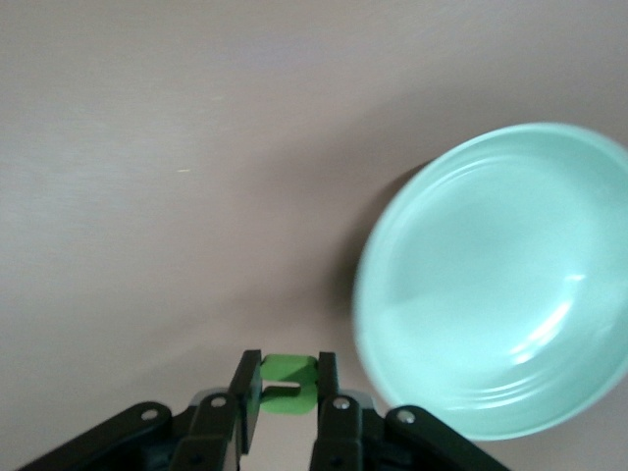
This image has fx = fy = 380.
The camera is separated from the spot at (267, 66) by 8.1 in.
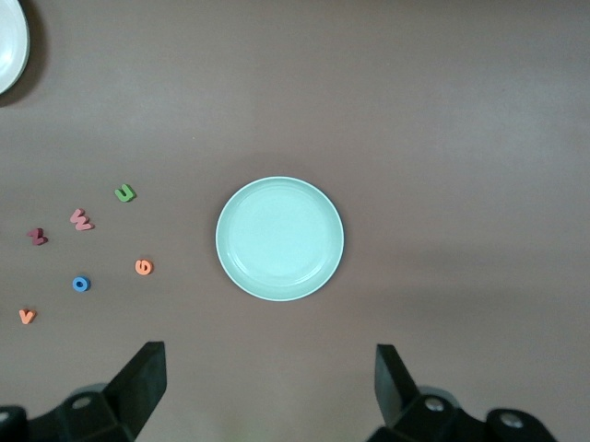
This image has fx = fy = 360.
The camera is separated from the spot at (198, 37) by 20.8 in.
